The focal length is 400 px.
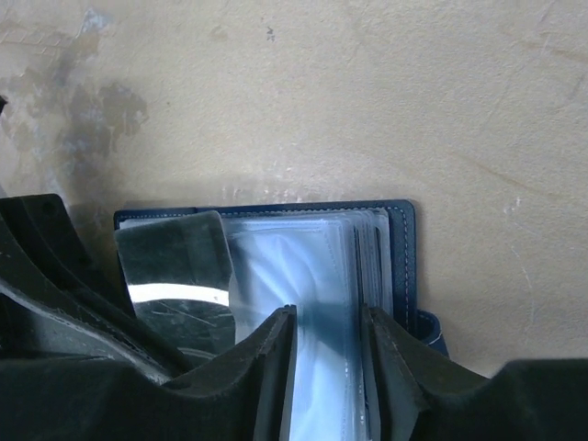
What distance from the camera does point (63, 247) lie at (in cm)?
20.6

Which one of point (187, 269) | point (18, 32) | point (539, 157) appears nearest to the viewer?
point (539, 157)

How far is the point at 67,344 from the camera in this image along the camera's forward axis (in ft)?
0.603

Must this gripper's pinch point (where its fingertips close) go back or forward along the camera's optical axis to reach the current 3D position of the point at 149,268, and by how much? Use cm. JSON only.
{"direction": "forward", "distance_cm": 3.0}

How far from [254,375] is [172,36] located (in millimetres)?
173

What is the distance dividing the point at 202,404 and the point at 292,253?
0.331 ft

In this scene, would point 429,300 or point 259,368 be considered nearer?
point 259,368

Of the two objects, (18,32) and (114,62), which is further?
(18,32)

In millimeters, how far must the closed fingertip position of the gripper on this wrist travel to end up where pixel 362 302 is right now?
15

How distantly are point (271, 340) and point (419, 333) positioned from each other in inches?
2.62

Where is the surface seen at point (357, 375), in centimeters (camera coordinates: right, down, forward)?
(2.4, 5.8, 14.8)

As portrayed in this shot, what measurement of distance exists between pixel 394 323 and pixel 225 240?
82 millimetres

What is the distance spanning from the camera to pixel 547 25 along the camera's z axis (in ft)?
0.406

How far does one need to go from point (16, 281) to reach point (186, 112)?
103 millimetres

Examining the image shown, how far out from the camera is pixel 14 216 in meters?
0.199

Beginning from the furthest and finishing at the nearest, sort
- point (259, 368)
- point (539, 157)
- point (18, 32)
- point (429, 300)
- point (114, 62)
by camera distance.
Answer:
point (18, 32) > point (114, 62) > point (429, 300) > point (539, 157) > point (259, 368)

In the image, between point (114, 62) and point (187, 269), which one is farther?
point (114, 62)

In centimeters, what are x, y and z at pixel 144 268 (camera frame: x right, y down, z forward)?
(-6.3, 2.0, 17.5)

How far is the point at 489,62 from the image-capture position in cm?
13.3

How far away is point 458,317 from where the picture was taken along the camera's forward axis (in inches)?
5.67

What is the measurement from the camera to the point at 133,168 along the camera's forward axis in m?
0.220

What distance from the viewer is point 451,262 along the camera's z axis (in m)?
0.144

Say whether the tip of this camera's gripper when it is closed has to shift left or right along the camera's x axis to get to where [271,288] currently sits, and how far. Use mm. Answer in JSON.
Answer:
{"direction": "left", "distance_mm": 22}

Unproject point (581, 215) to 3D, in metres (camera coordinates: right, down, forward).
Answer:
(0.095, -0.002, 0.122)

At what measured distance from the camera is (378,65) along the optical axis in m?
0.153

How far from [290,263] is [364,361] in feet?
0.153

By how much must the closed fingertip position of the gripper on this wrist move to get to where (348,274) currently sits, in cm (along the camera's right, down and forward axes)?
(0.8, -1.7, 0.4)
